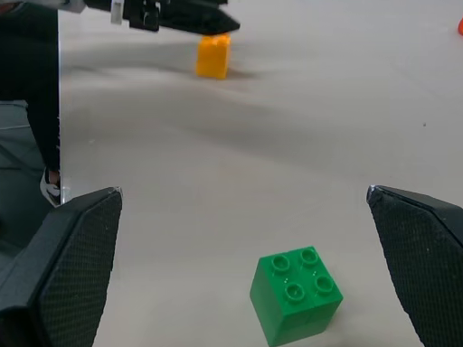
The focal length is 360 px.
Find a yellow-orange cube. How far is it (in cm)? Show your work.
Position in the image: (212, 54)
Edges: (210, 78), (215, 36)
Apparent size = sqrt((215 - 210)^2 + (78 - 36)^2) = 42 px
Physical size ≈ 4.3 cm
Depth = focal length * physical size / apparent size = 360 * 4.3 / 42 = 36.9 cm
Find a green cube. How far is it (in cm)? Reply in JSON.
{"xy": [297, 295], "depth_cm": 16.4}
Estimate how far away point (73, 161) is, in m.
0.273
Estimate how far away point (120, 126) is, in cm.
30.6
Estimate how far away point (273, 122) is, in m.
0.322
